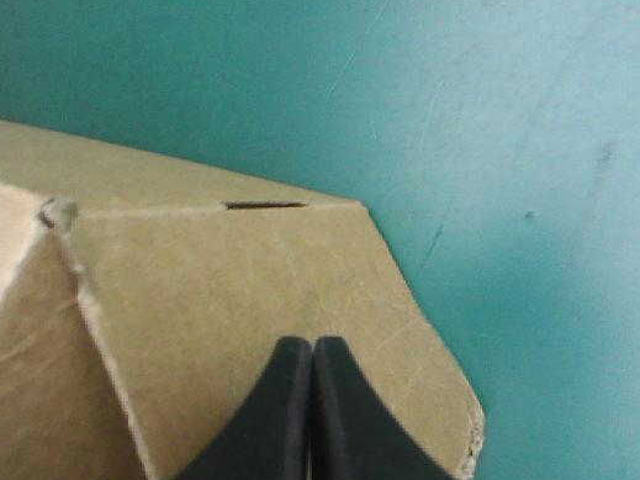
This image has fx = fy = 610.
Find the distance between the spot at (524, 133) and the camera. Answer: 25 cm
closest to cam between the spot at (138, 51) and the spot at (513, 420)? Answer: the spot at (513, 420)
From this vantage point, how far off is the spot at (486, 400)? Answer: 26 cm
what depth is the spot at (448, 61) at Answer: 26 cm
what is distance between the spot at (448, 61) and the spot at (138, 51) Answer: 16 cm
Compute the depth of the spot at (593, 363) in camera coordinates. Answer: 25 cm
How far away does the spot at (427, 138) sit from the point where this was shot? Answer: 27 cm
